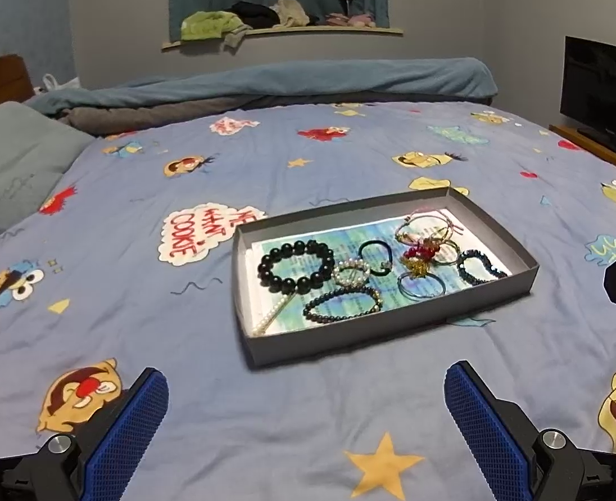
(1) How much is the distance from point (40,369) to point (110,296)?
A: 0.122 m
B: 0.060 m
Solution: A: 0.122 m
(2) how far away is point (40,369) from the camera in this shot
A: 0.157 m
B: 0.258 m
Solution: B: 0.258 m
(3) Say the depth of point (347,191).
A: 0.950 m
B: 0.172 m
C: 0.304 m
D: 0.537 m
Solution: D: 0.537 m
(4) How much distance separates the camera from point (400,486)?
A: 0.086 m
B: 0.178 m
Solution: B: 0.178 m
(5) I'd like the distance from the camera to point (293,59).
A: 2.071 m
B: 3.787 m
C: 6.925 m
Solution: A: 2.071 m
